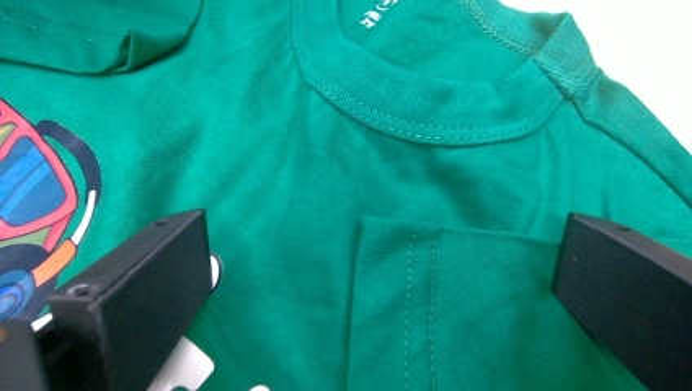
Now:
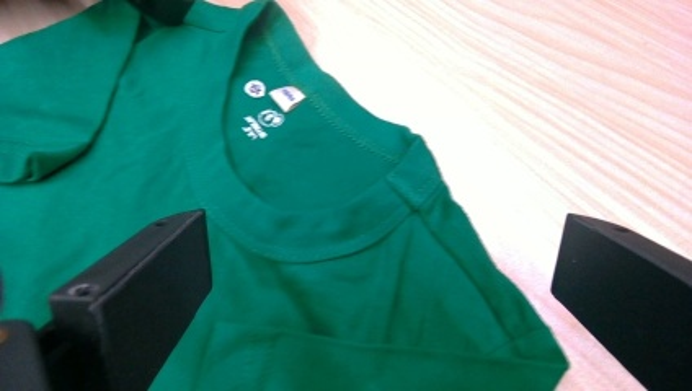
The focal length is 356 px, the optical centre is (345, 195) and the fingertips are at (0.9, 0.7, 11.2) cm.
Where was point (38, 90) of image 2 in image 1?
out of view
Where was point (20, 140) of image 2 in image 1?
[105, 29]
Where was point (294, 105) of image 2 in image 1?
out of view
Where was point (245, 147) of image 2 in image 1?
[367, 38]
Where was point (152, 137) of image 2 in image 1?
[258, 29]
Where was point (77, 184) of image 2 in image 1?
[176, 76]
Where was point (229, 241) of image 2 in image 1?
[356, 128]
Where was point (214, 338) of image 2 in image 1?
[365, 235]
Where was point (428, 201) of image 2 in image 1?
[582, 86]
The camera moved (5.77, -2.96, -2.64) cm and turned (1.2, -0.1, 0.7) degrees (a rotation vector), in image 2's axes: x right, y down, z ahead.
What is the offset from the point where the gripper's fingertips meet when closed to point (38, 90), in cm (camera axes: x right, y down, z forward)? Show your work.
In image 1: out of view, so can't triangulate
Depth by eye ≈ 17.8 cm
Right of the camera ≈ -15.5 cm
Down from the camera ≈ -5.3 cm
Offset = (right, down, depth) − fingertips = (-15.5, -5.3, 17.8) − (0.9, 0.7, 11.2) = (-16.4, -6.0, 6.6) cm
Between the fingers? no
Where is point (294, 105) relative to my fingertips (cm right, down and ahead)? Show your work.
In image 1: out of view, so can't triangulate
Depth by eye ≈ 17.2 cm
Right of the camera = (x − centre x) × depth ÷ focal length = (294 − 345) × 17.2 ÷ 356 = -2.5 cm
Down from the camera = (y − centre y) × depth ÷ focal length = (105 − 195) × 17.2 ÷ 356 = -4.3 cm
Offset = (right, down, depth) − fingertips = (-2.5, -4.3, 17.2) − (0.9, 0.7, 11.2) = (-3.4, -5.0, 6.0) cm
Between the fingers? no
